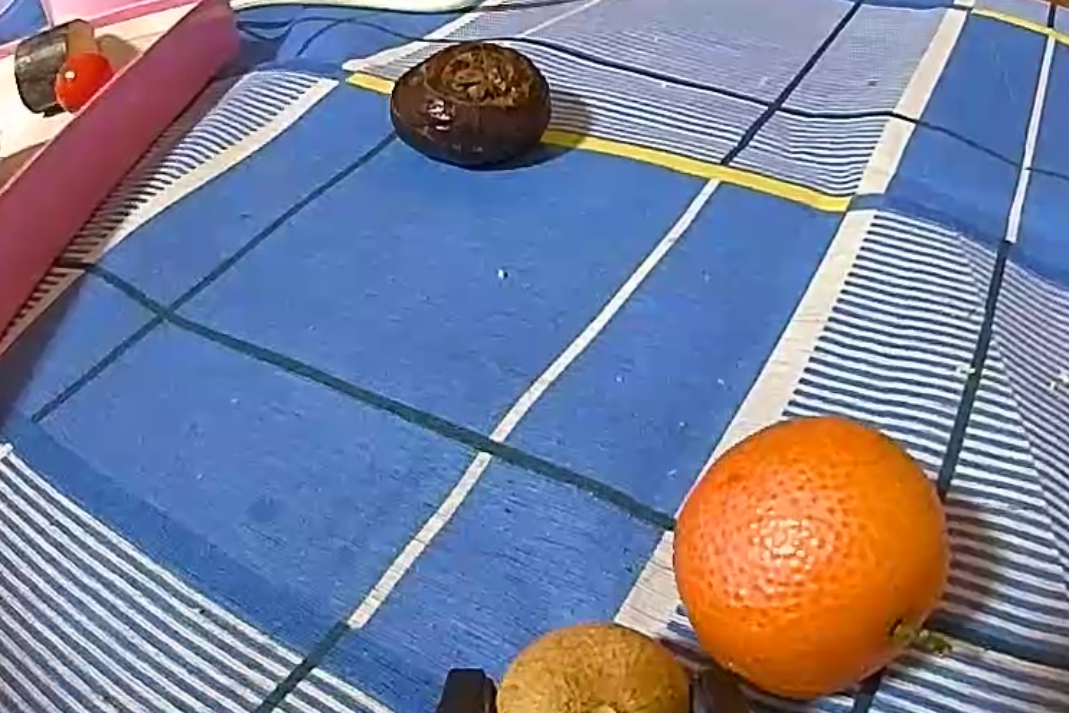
Advising a photographer using on-camera flash on two matching objects: which risks being overexposed, the dark wrinkled fruit at (476,102) or the small brown round fruit at (595,700)?
a: the small brown round fruit
b: the dark wrinkled fruit
-> a: the small brown round fruit
Which of the orange at (811,558) or the small brown round fruit at (595,700) survives longer if the picture is cropped upward from its bottom?
a: the small brown round fruit
b: the orange
-> b: the orange
Suppose the dark wrinkled fruit at (476,102) and the orange at (811,558) traded spots. Would the dark wrinkled fruit at (476,102) then be farther from the camera than the orange at (811,558)?
a: no
b: yes
-> a: no
Shifting my gaze from the small brown round fruit at (595,700) to the orange at (811,558) in this shot, do my eyes move left or right?
a: right
b: left
-> a: right
To put a marker next to the orange at (811,558) on the side farthest from the dark wrinkled fruit at (476,102), should it go on the right or left of the orange at (811,558) in the photo?
a: left
b: right
-> b: right
Trimming the image upward from its lower edge, which of the dark wrinkled fruit at (476,102) or the orange at (811,558) is the last to be trimmed off?
a: the orange
b: the dark wrinkled fruit
-> b: the dark wrinkled fruit
